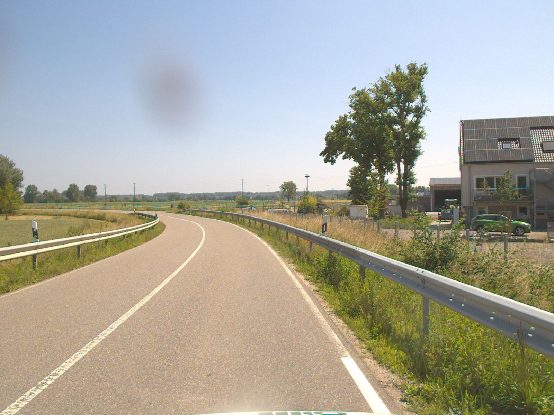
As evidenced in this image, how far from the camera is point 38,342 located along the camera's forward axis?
6706 millimetres

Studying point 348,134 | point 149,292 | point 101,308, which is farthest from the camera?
point 348,134

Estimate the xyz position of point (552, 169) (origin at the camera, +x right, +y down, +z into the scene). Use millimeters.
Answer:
(25472, -3300, 51860)

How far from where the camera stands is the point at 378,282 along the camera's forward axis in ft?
35.0

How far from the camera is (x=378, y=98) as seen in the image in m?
63.2

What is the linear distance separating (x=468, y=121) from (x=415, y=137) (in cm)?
788

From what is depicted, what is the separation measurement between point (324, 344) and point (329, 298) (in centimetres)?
342

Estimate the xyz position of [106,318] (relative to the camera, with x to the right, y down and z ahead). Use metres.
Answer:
(-2.52, 1.56, 8.23)

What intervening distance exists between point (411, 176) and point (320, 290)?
58068 millimetres

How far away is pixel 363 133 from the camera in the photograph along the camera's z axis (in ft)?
212

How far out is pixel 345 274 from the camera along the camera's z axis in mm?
12074

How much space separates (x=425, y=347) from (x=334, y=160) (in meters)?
66.4

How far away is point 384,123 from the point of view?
6486 centimetres

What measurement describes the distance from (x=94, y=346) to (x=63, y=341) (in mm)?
587

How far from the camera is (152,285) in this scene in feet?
38.6

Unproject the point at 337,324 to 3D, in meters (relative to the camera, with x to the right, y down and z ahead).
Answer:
(0.82, 1.51, 7.57)

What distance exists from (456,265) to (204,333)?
6.48 m

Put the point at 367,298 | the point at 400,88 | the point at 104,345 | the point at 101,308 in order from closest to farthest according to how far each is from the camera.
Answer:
the point at 104,345
the point at 367,298
the point at 101,308
the point at 400,88

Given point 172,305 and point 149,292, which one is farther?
point 149,292

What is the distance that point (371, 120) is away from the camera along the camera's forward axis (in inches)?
2509

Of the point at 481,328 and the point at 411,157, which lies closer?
the point at 481,328

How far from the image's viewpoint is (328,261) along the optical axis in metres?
13.1
